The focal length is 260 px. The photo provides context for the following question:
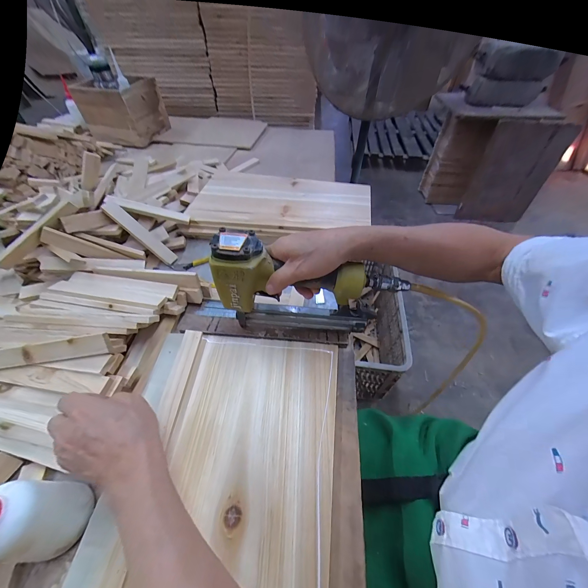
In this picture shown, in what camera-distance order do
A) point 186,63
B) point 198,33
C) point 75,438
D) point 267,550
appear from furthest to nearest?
point 186,63, point 198,33, point 267,550, point 75,438

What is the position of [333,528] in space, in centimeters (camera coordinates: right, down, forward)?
(4.3, 25.8, 28.1)

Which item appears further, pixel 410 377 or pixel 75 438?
pixel 410 377

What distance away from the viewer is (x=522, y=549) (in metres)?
0.177

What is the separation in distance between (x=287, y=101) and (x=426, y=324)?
3.915 feet

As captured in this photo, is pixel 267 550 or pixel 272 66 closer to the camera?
pixel 267 550

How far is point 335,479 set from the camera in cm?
30.5

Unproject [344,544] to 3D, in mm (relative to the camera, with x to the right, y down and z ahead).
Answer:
(53, 266, 272)

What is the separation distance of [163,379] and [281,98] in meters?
1.203

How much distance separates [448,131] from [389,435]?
172.7 cm

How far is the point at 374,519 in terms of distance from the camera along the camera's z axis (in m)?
0.333

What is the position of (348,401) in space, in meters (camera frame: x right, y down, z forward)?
(0.077, 0.154, 0.365)

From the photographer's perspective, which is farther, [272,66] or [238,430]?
[272,66]

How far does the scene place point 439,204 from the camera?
71.84 inches

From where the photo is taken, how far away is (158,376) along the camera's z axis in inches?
14.62

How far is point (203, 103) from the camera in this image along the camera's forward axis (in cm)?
123.9

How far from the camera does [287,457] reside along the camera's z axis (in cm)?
31.6

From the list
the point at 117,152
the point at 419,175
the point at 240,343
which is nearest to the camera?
the point at 240,343

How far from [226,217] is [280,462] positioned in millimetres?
489

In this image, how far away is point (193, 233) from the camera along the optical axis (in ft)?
1.923

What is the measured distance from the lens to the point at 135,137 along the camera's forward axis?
925 mm

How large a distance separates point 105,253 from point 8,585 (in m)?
0.447

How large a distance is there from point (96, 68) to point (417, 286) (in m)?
1.259
